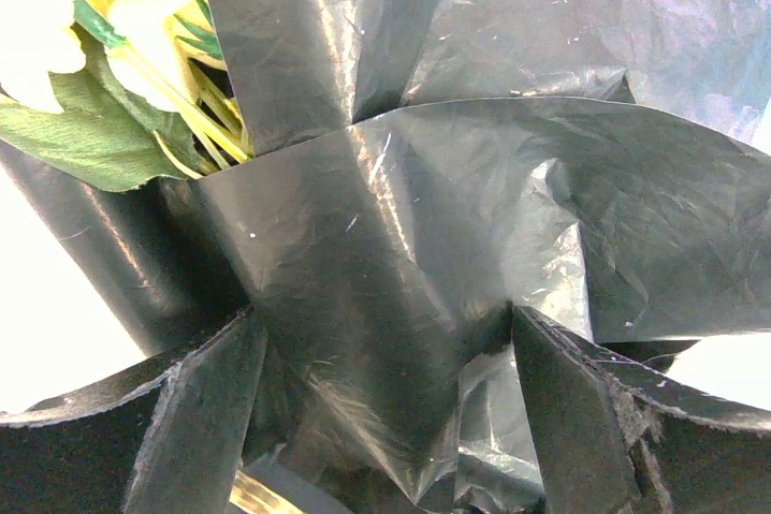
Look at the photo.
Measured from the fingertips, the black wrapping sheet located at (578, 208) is 3 in away.
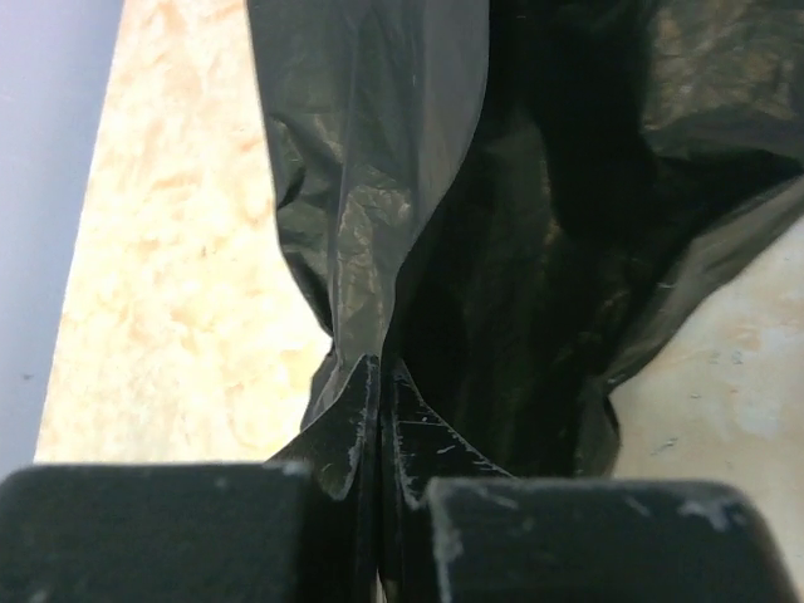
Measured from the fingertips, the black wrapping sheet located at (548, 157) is 4 in away.
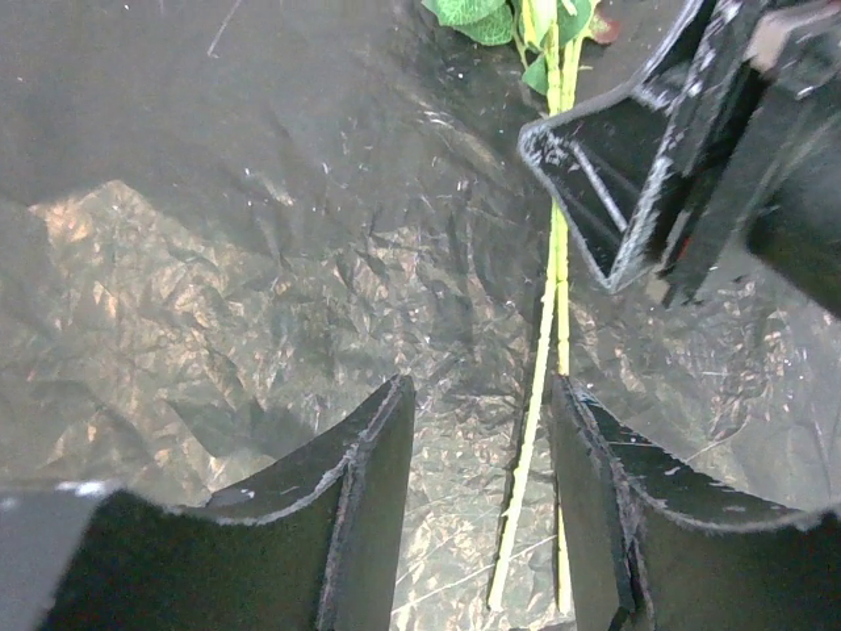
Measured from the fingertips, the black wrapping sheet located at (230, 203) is 6 in away.
